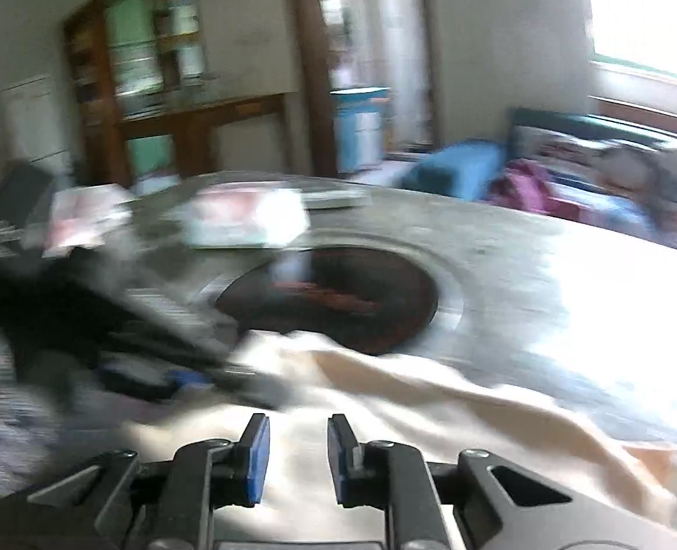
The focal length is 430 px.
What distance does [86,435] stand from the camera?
23.8 centimetres

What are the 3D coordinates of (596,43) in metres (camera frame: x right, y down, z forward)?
(1.170, -1.055, 1.483)

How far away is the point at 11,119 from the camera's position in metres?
2.979

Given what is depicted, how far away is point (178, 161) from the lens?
2936 millimetres

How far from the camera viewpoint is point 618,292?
0.382 metres

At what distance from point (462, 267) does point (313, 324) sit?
18.0 cm

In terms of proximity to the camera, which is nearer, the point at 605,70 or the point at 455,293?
the point at 455,293

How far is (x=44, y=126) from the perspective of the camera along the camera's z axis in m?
3.295

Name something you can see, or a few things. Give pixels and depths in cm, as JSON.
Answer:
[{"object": "doorway", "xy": [356, 50], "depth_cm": 378.7}, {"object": "cream garment", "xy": [444, 399], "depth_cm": 24.4}]

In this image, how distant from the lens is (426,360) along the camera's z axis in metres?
0.310

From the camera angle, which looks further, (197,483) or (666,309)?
(666,309)

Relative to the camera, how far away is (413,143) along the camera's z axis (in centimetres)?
435.9

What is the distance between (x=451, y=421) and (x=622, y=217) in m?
1.501

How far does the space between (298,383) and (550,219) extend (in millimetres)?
475

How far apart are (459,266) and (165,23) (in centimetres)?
343.1

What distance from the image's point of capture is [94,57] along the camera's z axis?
3421 millimetres

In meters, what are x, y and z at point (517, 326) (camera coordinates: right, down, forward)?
(0.153, 0.041, 0.344)

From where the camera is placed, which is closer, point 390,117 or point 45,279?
point 45,279
